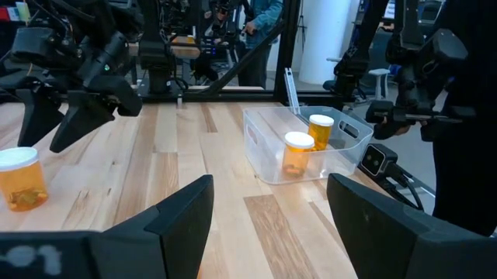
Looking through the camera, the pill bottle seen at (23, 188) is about 296 millimeters away.
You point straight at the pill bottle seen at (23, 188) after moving 281 millimeters to the left and 98 millimeters down.
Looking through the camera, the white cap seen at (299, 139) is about 393 millimeters away.
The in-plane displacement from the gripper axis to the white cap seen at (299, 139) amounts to 65 millimeters to the right and 76 millimeters down.
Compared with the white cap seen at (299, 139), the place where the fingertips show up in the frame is lower.
